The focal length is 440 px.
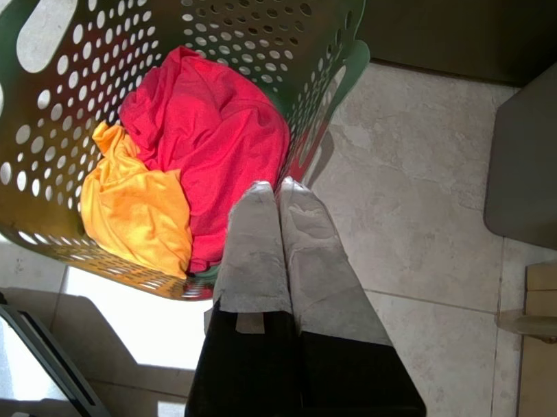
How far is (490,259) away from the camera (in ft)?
2.46

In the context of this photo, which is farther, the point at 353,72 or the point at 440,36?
the point at 440,36

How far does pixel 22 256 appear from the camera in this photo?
64.1 cm

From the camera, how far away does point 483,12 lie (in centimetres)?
59.8

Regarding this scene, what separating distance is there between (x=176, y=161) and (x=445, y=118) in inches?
18.78

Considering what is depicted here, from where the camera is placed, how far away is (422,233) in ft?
2.42

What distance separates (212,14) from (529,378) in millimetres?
709

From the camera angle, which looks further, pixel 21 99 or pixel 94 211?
pixel 94 211

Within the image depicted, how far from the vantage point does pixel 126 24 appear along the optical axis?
508 mm

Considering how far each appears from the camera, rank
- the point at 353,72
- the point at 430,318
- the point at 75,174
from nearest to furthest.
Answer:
the point at 353,72, the point at 75,174, the point at 430,318

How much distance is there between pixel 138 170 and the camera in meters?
0.55

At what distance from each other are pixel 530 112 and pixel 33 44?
2.593 feet

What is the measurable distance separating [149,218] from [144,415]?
0.31 meters

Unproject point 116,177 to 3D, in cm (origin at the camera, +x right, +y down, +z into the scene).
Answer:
(-20.9, -4.0, 54.7)

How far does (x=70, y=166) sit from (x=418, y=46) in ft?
1.80

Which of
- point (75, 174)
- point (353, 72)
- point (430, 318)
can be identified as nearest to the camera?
point (353, 72)

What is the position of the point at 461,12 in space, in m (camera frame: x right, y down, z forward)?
(0.240, -0.261, 0.605)

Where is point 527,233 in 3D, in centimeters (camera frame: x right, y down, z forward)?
(37.1, 3.7, 69.2)

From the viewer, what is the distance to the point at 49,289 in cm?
63.7

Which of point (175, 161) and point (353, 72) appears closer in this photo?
point (353, 72)

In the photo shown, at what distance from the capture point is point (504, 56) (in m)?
0.69

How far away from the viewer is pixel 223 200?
56.6 cm

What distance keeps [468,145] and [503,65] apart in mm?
133
